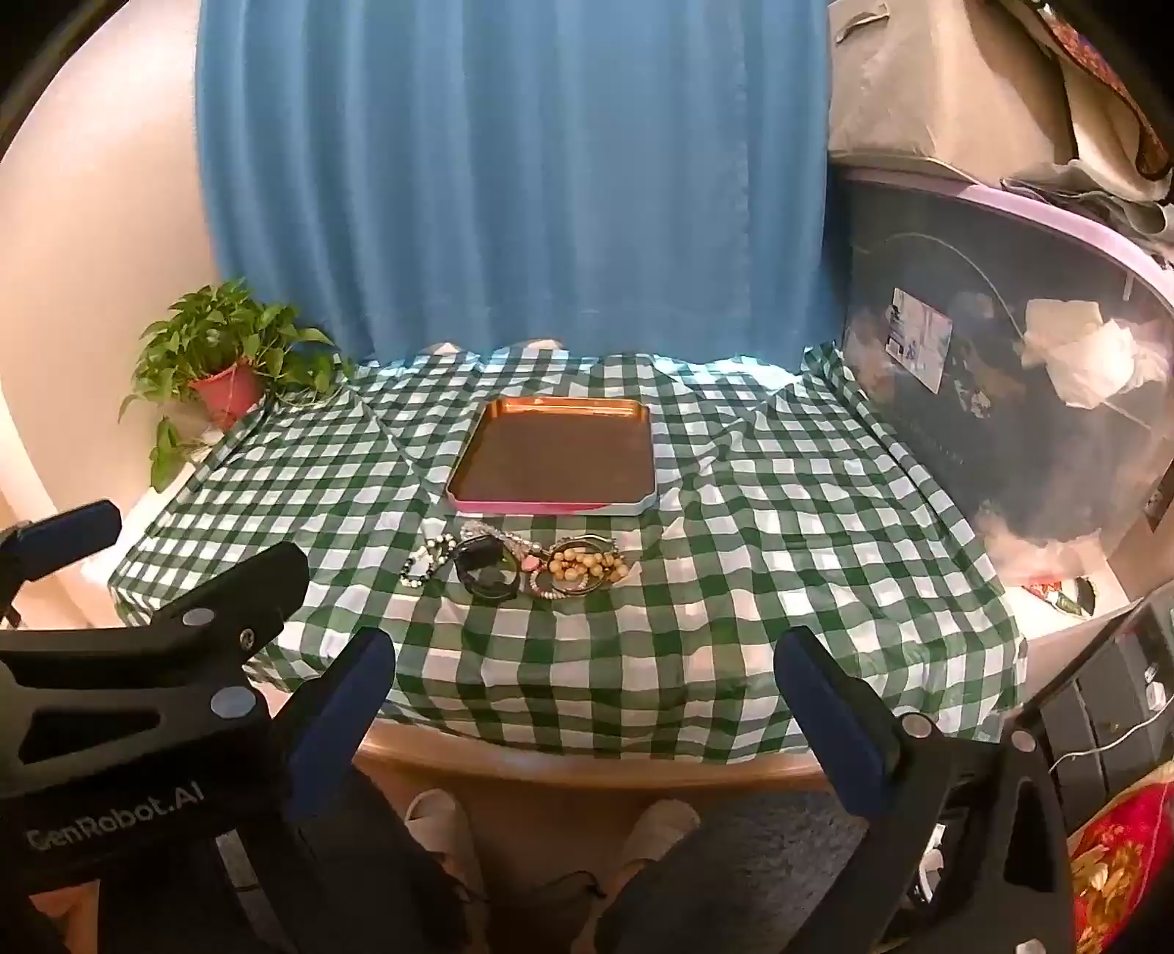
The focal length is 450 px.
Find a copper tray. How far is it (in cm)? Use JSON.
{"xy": [536, 455], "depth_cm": 61.1}
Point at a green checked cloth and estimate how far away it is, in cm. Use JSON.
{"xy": [792, 511], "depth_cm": 50.1}
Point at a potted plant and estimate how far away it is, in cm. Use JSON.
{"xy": [221, 349], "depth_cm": 60.3}
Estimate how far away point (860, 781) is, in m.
0.064
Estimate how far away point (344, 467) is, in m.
0.598
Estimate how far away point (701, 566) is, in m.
0.444
